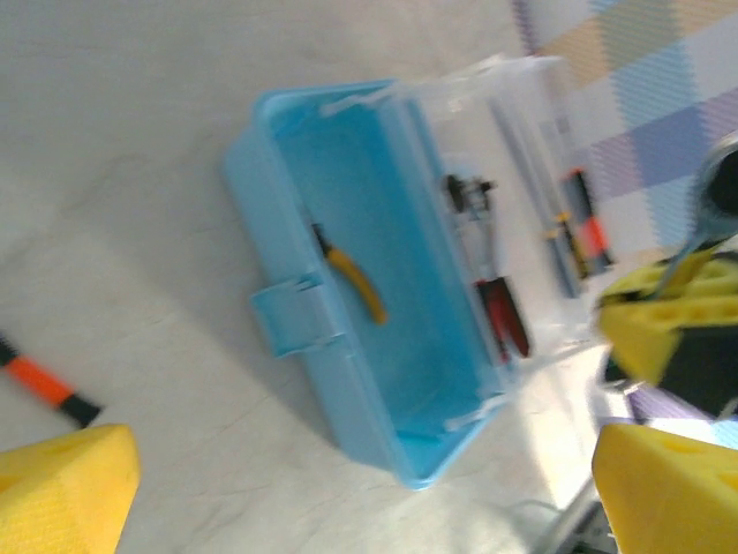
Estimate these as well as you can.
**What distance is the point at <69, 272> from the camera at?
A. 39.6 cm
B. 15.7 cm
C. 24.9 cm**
C.

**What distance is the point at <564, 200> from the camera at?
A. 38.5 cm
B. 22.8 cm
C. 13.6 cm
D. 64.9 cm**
A.

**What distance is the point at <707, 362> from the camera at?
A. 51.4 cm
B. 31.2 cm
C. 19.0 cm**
C.

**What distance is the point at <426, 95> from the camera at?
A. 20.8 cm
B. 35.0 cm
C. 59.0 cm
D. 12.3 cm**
B.

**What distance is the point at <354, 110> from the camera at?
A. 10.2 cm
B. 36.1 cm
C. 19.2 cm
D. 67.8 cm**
B.

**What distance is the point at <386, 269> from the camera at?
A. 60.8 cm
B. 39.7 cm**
B.

